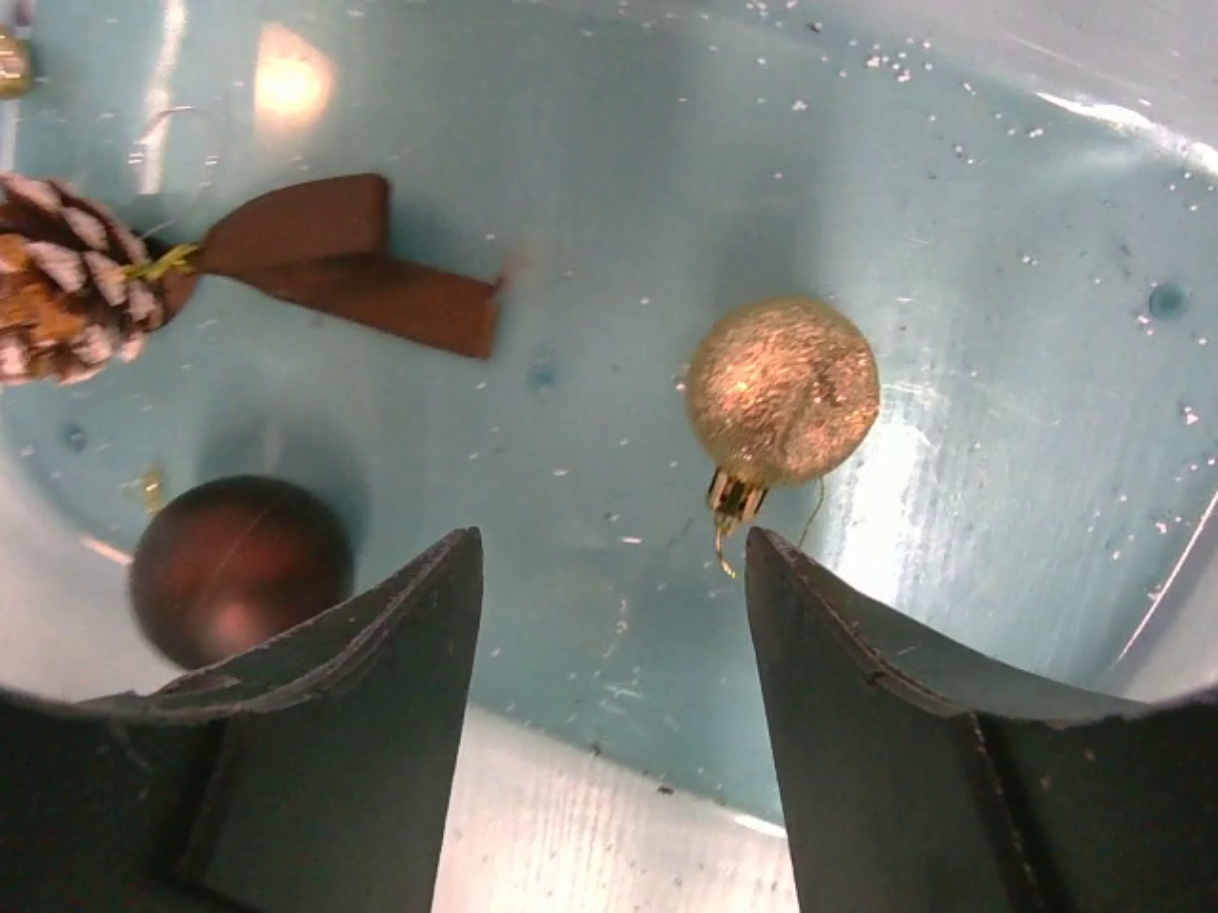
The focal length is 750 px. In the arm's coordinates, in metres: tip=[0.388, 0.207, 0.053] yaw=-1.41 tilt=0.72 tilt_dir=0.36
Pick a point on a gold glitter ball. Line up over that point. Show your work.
Gold glitter ball: at (783, 388)
Going straight down, the gripper lands at: (636, 505)
Offset right in the image ≈ 0.033 m
Offset up in the image ≈ 0.031 m
Image right, in the arm's axes = (cos(yaw), sin(yaw)) = (cos(-1.41), sin(-1.41)) = (0.160, -0.987)
Image up, in the arm's axes = (-sin(yaw), cos(yaw)) = (0.987, 0.160)
Move = offset right · image right + offset up · image up = 0.033 · (0.160, -0.987) + 0.031 · (0.987, 0.160) = (0.036, -0.028) m
Target = tip + move = (0.388, 0.207) + (0.036, -0.028) = (0.424, 0.179) m
Length of the move = √(0.036² + (-0.028)²) = 0.046 m
Lined up already (within 0.02 m)? 0.046 ≥ 0.02, so no
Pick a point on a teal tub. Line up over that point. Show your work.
Teal tub: at (628, 172)
Going straight down, the gripper lands at: (636, 505)
Offset right in the image ≈ 0.000 m
Offset up in the image ≈ 0.075 m
Image right, in the arm's axes = (cos(yaw), sin(yaw)) = (cos(-1.41), sin(-1.41)) = (0.160, -0.987)
Image up, in the arm's axes = (-sin(yaw), cos(yaw)) = (0.987, 0.160)
Move = offset right · image right + offset up · image up = 0.000 · (0.160, -0.987) + 0.075 · (0.987, 0.160) = (0.074, 0.012) m
Target = tip + move = (0.388, 0.207) + (0.074, 0.012) = (0.462, 0.219) m
Length of the move = √(0.074² + 0.012²) = 0.075 m
Lined up already (within 0.02 m)? 0.075 ≥ 0.02, so no
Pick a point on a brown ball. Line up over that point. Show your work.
Brown ball: at (238, 565)
Going straight down, the gripper lands at: (636, 505)
Offset right in the image ≈ -0.079 m
Offset up in the image ≈ -0.006 m
Image right, in the arm's axes = (cos(yaw), sin(yaw)) = (cos(-1.41), sin(-1.41)) = (0.160, -0.987)
Image up, in the arm's axes = (-sin(yaw), cos(yaw)) = (0.987, 0.160)
Move = offset right · image right + offset up · image up = -0.079 · (0.160, -0.987) + (-0.006) · (0.987, 0.160) = (-0.019, 0.077) m
Target = tip + move = (0.388, 0.207) + (-0.019, 0.077) = (0.369, 0.284) m
Length of the move = √((-0.019)² + 0.077²) = 0.079 m
Lined up already (within 0.02 m)? 0.079 ≥ 0.02, so no
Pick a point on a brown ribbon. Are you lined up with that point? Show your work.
Brown ribbon: at (353, 267)
Going straight down, the gripper lands at: (636, 505)
Offset right in the image ≈ -0.060 m
Offset up in the image ≈ 0.056 m
Image right, in the arm's axes = (cos(yaw), sin(yaw)) = (cos(-1.41), sin(-1.41)) = (0.160, -0.987)
Image up, in the arm's axes = (-sin(yaw), cos(yaw)) = (0.987, 0.160)
Move = offset right · image right + offset up · image up = -0.060 · (0.160, -0.987) + 0.056 · (0.987, 0.160) = (0.046, 0.068) m
Target = tip + move = (0.388, 0.207) + (0.046, 0.068) = (0.434, 0.275) m
Length of the move = √(0.046² + 0.068²) = 0.082 m
Lined up (within 0.02 m)? 0.082 ≥ 0.02, so no
